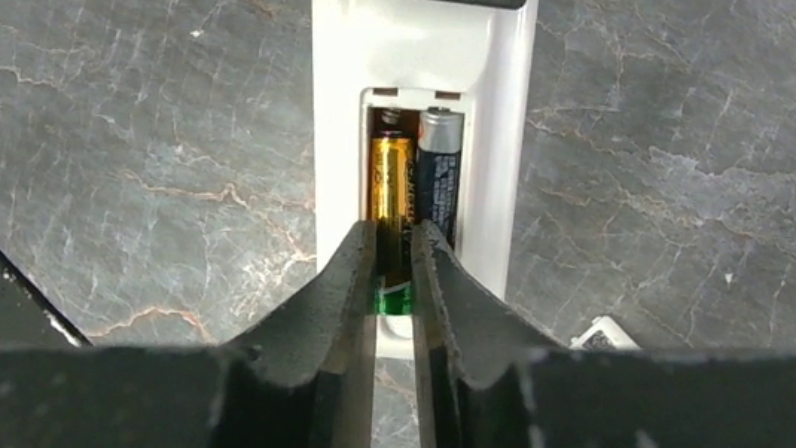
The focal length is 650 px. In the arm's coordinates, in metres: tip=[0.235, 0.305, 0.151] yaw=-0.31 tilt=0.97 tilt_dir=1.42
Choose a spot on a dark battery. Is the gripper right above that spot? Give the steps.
Dark battery: at (438, 171)
Spot straight below the gripper: (394, 232)
Error right in the image ≈ 0.011 m
Error up in the image ≈ 0.014 m
Image right, in the arm's axes = (cos(yaw), sin(yaw)) = (cos(-0.31), sin(-0.31)) = (0.952, -0.305)
Image up, in the arm's axes = (-sin(yaw), cos(yaw)) = (0.305, 0.952)
Move = error right · image right + error up · image up = 0.011 · (0.952, -0.305) + 0.014 · (0.305, 0.952) = (0.015, 0.010) m
Goal = tip + move = (0.235, 0.305) + (0.015, 0.010) = (0.250, 0.315) m
Distance to move = √(0.015² + 0.010²) = 0.018 m
Lined up (within 0.02 m)? 0.018 < 0.02, so yes
